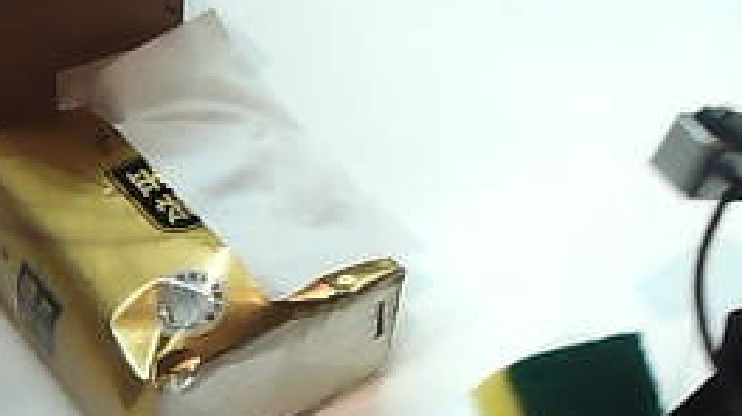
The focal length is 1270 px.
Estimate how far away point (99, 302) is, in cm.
41.2
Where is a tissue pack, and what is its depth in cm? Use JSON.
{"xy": [144, 310], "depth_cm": 40.9}
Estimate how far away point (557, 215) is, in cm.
57.6
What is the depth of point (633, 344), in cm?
48.3
